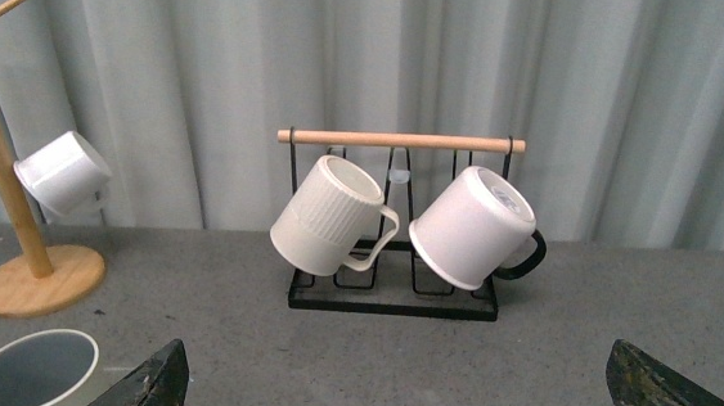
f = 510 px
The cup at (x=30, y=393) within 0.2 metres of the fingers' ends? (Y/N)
N
